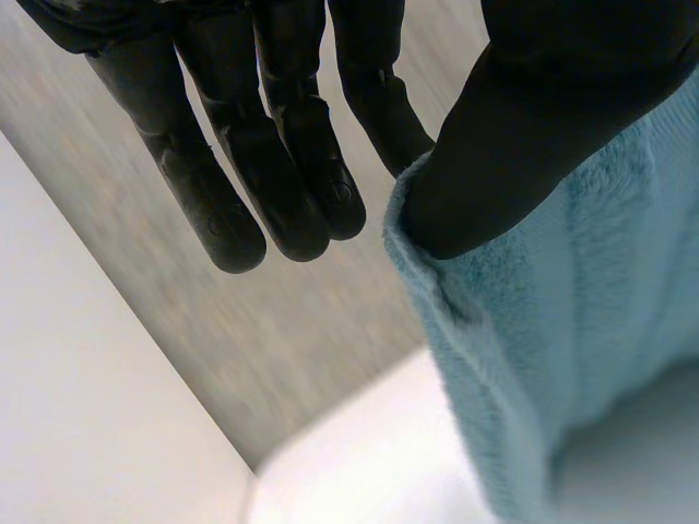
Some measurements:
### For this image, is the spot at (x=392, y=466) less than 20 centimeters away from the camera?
nope

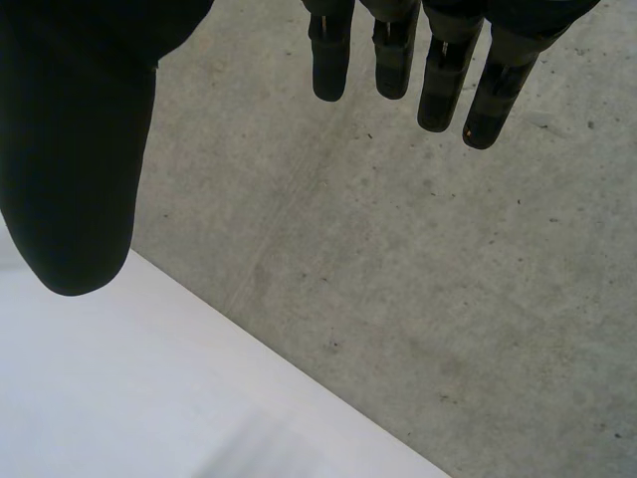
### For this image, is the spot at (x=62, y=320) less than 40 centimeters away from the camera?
nope

